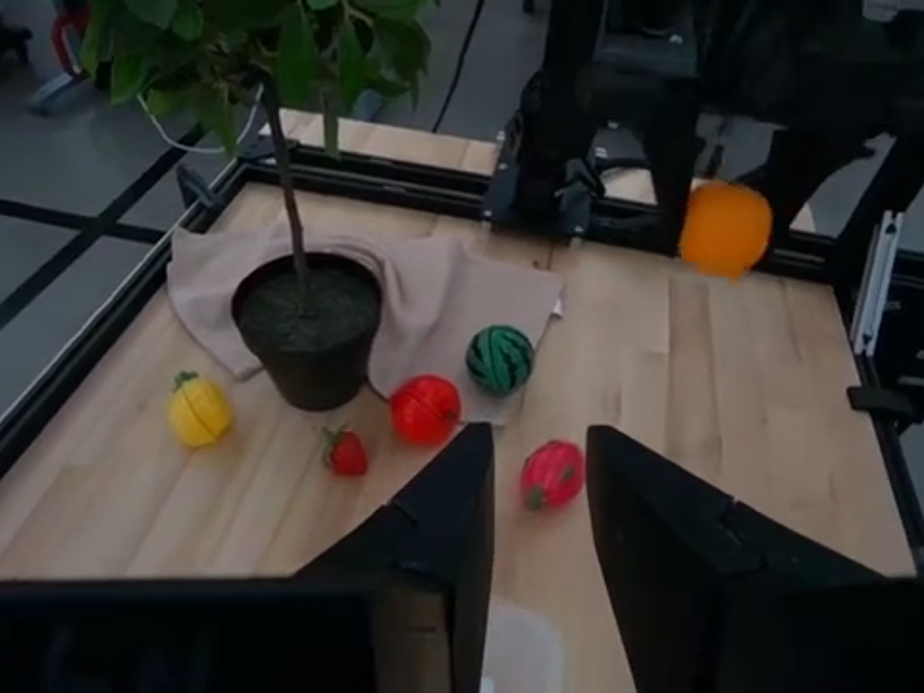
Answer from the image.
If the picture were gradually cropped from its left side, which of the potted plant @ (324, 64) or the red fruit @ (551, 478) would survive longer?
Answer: the red fruit
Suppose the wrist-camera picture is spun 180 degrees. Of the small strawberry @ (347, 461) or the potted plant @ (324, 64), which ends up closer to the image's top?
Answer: the small strawberry
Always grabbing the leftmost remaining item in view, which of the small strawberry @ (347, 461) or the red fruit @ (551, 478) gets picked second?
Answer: the red fruit
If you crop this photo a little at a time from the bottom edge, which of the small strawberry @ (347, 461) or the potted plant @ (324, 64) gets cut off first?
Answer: the small strawberry
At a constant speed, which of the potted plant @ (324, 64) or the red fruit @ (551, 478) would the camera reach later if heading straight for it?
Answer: the red fruit
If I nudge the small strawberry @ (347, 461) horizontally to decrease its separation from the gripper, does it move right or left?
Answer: right
